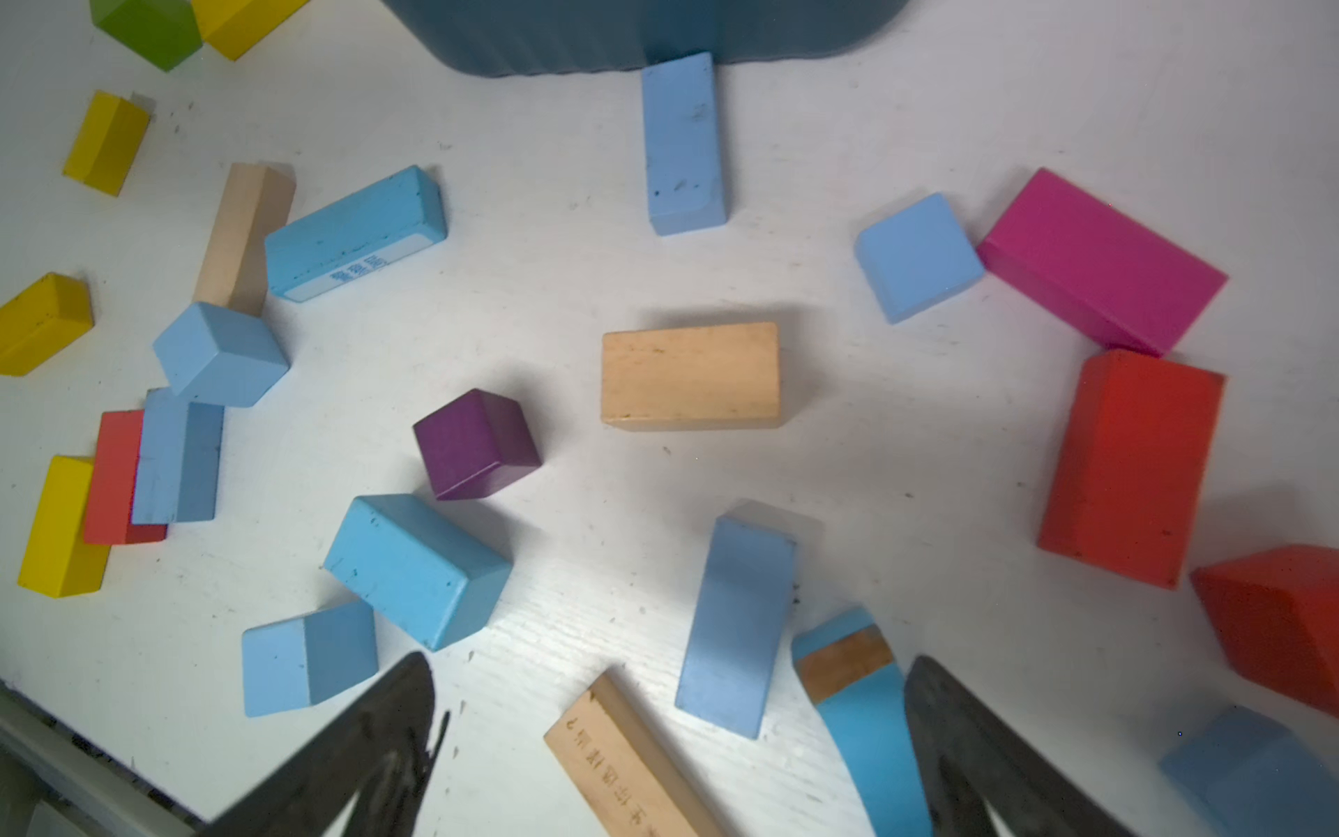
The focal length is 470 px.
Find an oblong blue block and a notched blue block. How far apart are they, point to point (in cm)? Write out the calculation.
Oblong blue block: at (736, 623), depth ≈ 15.6 cm
Notched blue block: at (858, 710), depth ≈ 14.3 cm
Offset across the image ≈ 4.0 cm
Depth offset = 15.6 − 14.3 = 1.3 cm
Distance = √(offset across the image² + depth offset²) = √(4.0² + 1.3²) = 4.2 cm
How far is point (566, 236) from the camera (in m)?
0.204
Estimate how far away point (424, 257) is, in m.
0.219
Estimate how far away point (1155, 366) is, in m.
0.139
